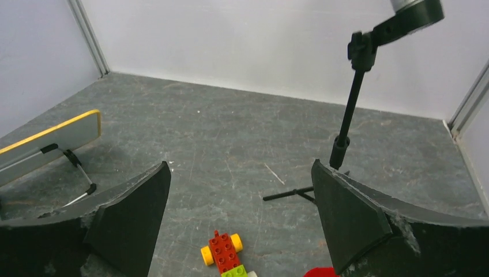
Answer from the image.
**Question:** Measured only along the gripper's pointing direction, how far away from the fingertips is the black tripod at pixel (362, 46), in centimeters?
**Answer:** 15.1 cm.

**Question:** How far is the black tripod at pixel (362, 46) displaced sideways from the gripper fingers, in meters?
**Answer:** Right by 0.123 m.

